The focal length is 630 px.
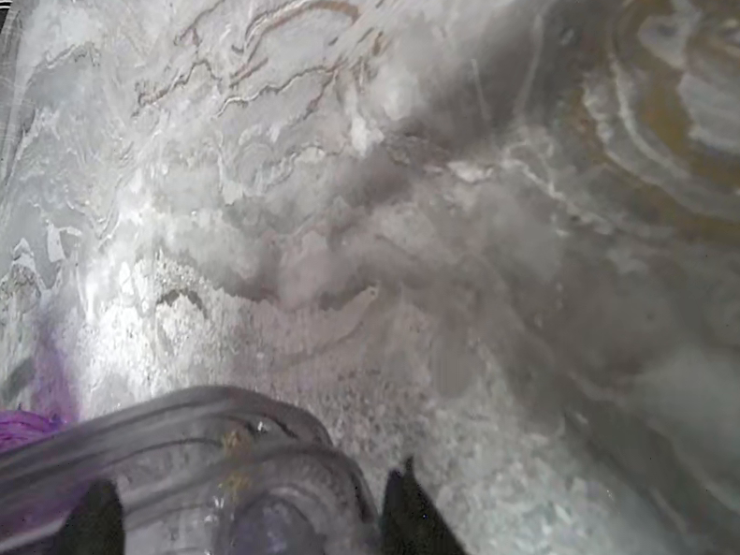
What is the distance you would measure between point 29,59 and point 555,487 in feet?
1.347

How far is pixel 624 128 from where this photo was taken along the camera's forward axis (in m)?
0.104

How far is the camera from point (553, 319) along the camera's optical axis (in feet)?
0.378

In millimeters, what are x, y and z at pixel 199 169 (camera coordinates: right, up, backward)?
(-58, 34, -204)

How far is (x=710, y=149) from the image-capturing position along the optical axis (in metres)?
0.096

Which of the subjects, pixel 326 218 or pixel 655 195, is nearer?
pixel 655 195

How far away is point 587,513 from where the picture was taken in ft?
0.375

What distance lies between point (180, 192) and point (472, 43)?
12.9cm

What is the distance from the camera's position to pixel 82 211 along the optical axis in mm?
294

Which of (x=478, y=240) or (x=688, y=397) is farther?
(x=478, y=240)

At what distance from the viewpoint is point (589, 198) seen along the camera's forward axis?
0.358 feet

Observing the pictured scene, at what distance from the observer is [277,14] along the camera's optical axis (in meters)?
0.168

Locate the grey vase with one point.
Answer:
(219, 533)

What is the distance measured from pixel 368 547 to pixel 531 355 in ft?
0.181

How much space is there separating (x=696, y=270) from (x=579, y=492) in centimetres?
3.8

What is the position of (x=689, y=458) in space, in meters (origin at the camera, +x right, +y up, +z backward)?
(0.042, -0.022, -0.103)

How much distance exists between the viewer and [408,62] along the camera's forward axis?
0.135 meters
